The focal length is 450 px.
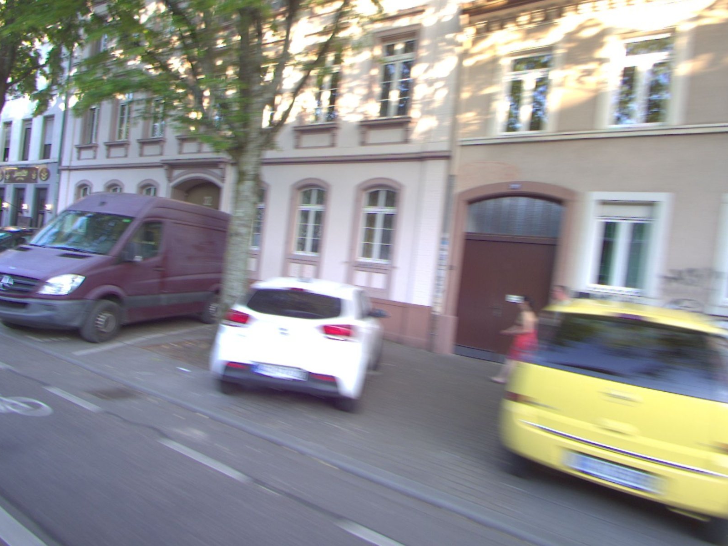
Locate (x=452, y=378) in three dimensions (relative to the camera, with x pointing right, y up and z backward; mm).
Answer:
(1556, -1779, -7834)

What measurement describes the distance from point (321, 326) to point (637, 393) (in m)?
2.93

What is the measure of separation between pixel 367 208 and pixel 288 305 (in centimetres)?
714

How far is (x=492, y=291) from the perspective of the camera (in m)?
10.1

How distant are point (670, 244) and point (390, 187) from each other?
20.0 feet

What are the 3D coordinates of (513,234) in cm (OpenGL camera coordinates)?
(330, 81, -994)

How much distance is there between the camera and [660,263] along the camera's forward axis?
8444 mm

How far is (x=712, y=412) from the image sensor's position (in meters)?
3.02

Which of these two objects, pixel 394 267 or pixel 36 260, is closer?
pixel 36 260

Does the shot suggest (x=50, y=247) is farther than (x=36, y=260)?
Yes

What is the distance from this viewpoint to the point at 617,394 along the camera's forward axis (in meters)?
3.27

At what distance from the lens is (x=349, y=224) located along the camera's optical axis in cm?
1193

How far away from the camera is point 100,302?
7231 millimetres

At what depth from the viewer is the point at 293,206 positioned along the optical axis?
42.4ft

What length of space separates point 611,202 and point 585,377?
6.70 metres

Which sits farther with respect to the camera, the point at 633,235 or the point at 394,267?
the point at 394,267

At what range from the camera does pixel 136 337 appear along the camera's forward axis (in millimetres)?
7952

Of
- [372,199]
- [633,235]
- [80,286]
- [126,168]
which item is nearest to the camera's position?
[80,286]

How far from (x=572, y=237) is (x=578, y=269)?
2.12 ft

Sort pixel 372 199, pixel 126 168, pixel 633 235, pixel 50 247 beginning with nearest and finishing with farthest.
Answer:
pixel 50 247 → pixel 633 235 → pixel 372 199 → pixel 126 168

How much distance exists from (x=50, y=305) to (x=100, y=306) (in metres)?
0.73

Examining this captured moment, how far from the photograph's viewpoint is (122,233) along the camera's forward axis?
8781mm

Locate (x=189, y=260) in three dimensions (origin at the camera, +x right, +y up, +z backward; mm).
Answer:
(-3619, 250, -9256)
